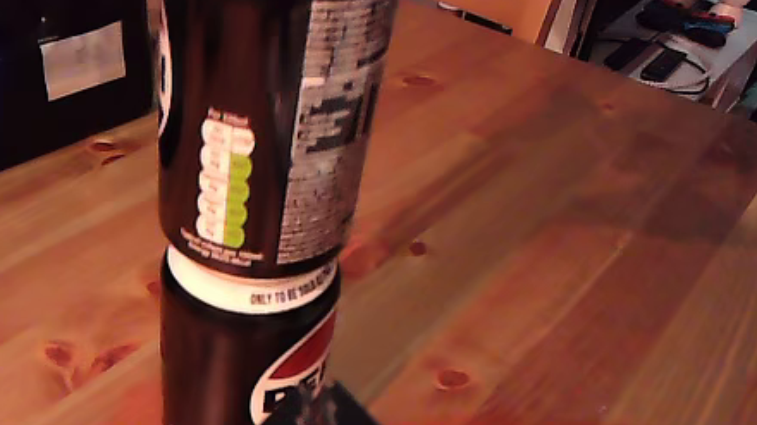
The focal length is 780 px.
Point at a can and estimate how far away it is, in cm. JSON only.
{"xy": [241, 341], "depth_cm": 25.6}
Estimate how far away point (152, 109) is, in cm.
56.2
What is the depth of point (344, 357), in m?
0.385
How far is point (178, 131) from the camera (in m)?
0.220
